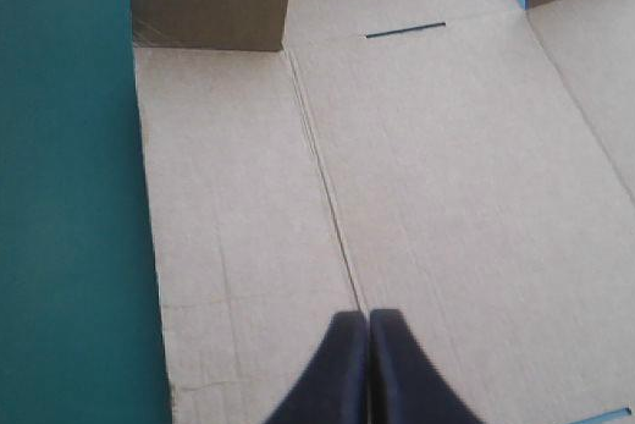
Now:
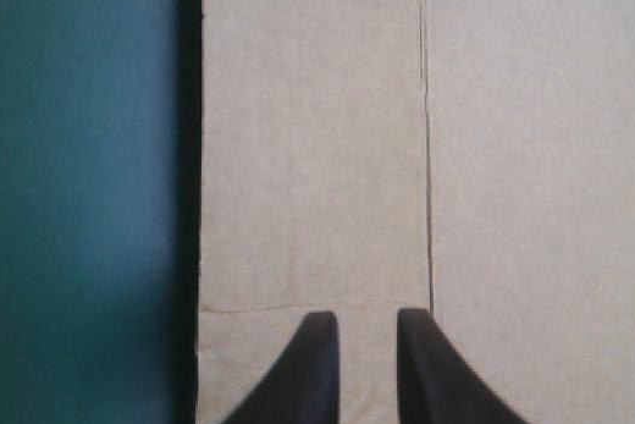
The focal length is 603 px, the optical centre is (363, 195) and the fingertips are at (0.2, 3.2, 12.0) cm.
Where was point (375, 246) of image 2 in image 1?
[292, 257]
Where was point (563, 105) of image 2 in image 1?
[434, 136]
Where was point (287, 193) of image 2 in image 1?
[213, 235]
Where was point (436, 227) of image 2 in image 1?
[345, 239]
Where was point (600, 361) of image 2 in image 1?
[534, 304]
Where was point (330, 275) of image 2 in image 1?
[256, 278]
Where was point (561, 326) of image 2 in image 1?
[481, 284]
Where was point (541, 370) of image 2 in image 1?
[471, 321]
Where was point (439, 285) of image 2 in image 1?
[357, 275]
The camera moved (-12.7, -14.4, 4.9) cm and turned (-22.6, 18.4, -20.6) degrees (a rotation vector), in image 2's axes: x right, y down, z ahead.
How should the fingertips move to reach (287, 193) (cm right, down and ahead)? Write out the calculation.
Same point in image 1: (213, 235)
Lens distortion: small
Corrected for the turn = (213, 235) rotated by (22.6, -18.4, 20.6) degrees = (3, -133)
Shift in y = -133 - 193 = -326 px
Pixels from centre = -133 - 195 = -328 px
Depth = (focal length × move down - pixels from centre × move ahead) / shift = (603 × (-14.4) - (-328) × 4.9) / (-326) = (-8683.2 - (-1607.2)) / (-326) = -7076 / (-326) = 21.7 cm
Right of the camera = (x - centre x) × depth / focal length = (287 - 363) × 21.7 / 603 = -2.7 cm
Down from the camera = (y - centre y) × depth / focal length = (193 - 195) × 21.7 / 603 = -0.1 cm
From the fingertips = (right, down, depth) - fingertips = (-2.7, -0.1, 21.7) - (0.2, 3.2, 12.0) = (-2.9, -3.3, 9.7) cm
Would closing now pinch that exact spot? no
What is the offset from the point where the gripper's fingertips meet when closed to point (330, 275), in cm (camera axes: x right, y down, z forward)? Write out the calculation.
Same point in image 1: (256, 278)
Lens distortion: small
Corrected for the turn = (256, 278) rotated by (22.6, -18.4, 20.6) degrees = (49, -57)
Shift in y = -57 - 275 = -332 px
Pixels from centre = -57 - 195 = -252 px
Depth = (focal length × move down - pixels from centre × move ahead) / shift = (603 × (-14.4) - (-252) × 4.9) / (-332) = (-8683.2 - (-1234.8)) / (-332) = -7448.4 / (-332) = 22.4 cm
Right of the camera = (x - centre x) × depth / focal length = (330 - 363) × 22.4 / 603 = -1.2 cm
Down from the camera = (y - centre y) × depth / focal length = (275 - 195) × 22.4 / 603 = 3.0 cm
From the fingertips = (right, down, depth) - fingertips = (-1.2, 3.0, 22.4) - (0.2, 3.2, 12.0) = (-1.4, -0.2, 10.4) cm
Would closing now pinch that exact spot? no
